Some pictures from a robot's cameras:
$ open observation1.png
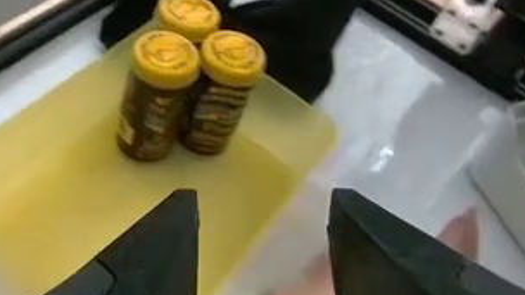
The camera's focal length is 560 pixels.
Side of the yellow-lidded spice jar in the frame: left.
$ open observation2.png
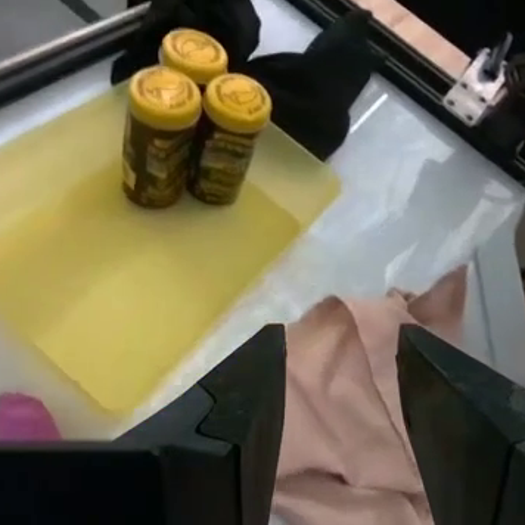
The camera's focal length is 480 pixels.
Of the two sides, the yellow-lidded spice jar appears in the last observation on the left.
